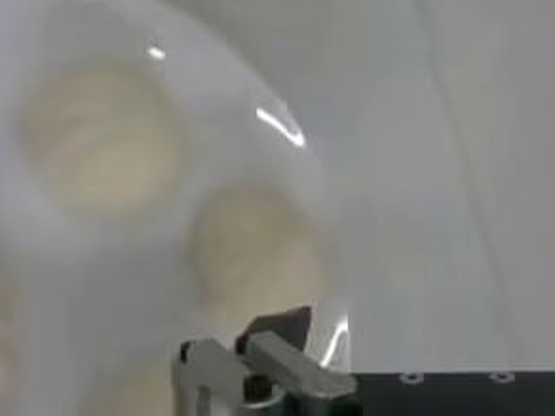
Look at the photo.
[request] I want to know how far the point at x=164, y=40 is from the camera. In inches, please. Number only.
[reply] 15.2
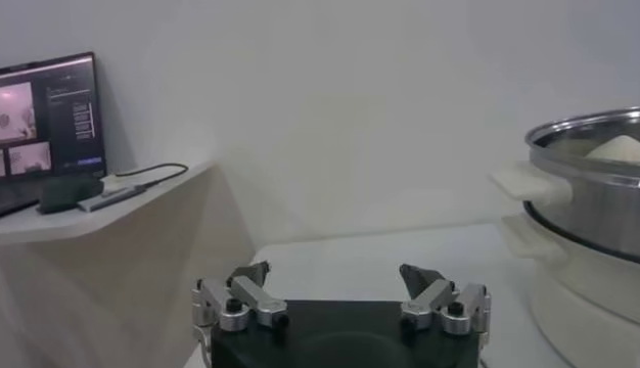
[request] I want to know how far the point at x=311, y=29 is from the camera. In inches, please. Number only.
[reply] 24.7
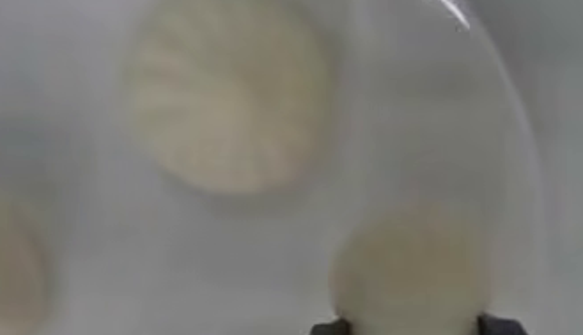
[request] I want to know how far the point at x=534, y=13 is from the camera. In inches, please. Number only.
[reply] 10.1
